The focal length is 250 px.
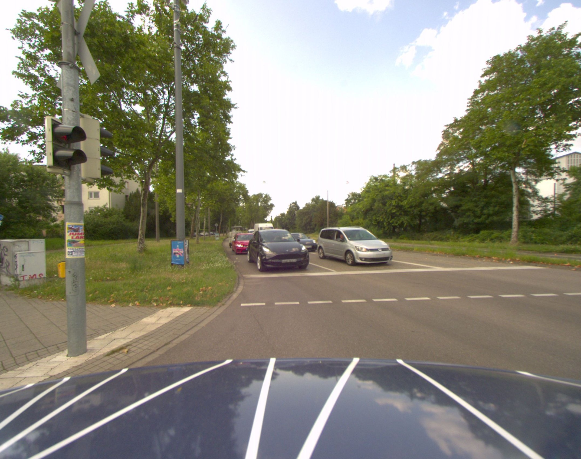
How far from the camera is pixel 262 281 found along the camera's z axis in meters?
8.24

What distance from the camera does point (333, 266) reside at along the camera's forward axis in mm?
10903

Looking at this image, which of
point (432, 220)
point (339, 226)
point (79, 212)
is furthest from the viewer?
point (339, 226)

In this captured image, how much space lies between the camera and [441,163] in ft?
84.0

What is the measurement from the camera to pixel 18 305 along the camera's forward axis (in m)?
5.50

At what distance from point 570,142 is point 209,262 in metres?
25.4

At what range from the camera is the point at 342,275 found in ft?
29.8

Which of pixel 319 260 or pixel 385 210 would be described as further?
pixel 385 210

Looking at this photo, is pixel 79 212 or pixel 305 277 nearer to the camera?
pixel 305 277

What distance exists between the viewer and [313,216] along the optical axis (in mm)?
69234

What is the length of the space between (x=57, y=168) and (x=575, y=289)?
10.9 m

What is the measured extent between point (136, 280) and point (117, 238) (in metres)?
34.5

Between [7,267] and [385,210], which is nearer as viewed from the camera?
[7,267]

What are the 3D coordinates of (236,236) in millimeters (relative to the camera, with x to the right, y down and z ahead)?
(-4392, 539, 19267)

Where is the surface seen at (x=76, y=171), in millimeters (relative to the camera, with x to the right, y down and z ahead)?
(-2603, -704, 2829)

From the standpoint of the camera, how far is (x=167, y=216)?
4741 cm

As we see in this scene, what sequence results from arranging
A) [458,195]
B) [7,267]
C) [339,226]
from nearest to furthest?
[7,267]
[458,195]
[339,226]

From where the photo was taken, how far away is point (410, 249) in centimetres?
1541

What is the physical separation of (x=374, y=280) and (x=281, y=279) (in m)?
3.01

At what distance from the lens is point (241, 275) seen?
367 inches

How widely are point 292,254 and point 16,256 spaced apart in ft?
27.9

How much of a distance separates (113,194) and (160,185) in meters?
26.3

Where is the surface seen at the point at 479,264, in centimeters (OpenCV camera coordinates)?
(791, 149, 1098)
